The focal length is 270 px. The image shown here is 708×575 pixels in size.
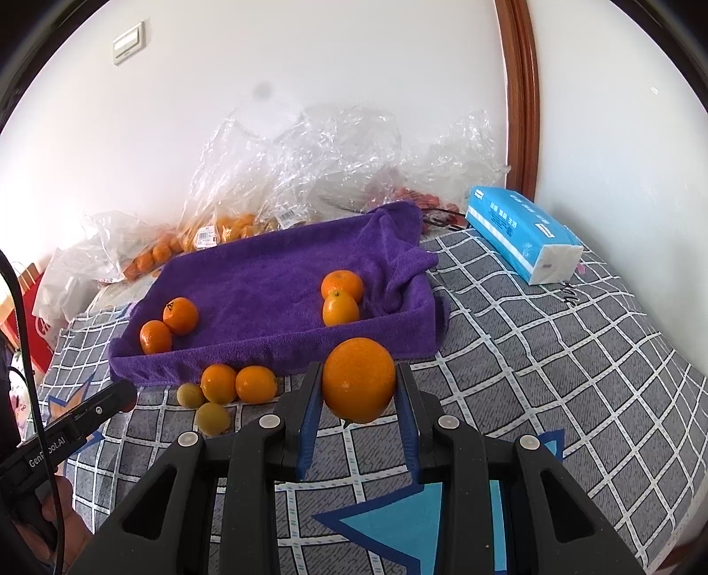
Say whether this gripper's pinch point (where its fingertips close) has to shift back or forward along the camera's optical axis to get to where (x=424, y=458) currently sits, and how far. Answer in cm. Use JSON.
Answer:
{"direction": "back", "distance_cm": 6.1}

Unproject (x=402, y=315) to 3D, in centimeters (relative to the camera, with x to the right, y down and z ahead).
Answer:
(3.3, 1.1, 20.8)

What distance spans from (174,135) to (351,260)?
455 millimetres

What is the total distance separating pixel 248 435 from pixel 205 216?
46.5 centimetres

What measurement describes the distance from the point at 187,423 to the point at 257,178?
0.393 m

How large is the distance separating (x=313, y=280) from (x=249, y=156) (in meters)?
0.275

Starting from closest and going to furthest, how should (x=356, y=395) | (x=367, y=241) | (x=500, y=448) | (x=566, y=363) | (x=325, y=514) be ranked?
(x=500, y=448) → (x=356, y=395) → (x=325, y=514) → (x=566, y=363) → (x=367, y=241)

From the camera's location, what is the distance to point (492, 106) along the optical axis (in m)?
0.421

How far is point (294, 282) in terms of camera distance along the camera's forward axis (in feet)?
1.028

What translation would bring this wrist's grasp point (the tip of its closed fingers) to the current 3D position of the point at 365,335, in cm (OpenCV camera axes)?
(0.4, -1.1, 7.7)

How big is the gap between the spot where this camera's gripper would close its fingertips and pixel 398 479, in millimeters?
79

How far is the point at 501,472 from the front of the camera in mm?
62

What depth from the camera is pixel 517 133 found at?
0.428 metres

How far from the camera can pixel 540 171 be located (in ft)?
1.467

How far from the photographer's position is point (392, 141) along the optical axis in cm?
30.8

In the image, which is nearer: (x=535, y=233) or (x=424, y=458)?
(x=424, y=458)

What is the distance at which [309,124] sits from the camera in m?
0.412

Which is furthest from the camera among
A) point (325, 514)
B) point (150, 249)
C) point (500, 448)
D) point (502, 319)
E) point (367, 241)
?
point (150, 249)

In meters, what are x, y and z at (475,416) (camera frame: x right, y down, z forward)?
(0.082, 0.081, 0.168)

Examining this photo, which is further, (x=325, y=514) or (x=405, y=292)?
(x=405, y=292)

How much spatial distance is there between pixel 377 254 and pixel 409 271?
0.093 m

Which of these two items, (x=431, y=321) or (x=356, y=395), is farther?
(x=431, y=321)

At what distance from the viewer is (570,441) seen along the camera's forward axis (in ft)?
0.423

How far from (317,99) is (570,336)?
52.3cm

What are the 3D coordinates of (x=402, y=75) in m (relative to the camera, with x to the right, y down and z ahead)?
(0.082, -0.426, 0.378)

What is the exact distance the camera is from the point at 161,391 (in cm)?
20.5

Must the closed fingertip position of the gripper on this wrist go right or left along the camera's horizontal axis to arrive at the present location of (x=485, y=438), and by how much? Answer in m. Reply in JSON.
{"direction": "right", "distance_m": 0.038}
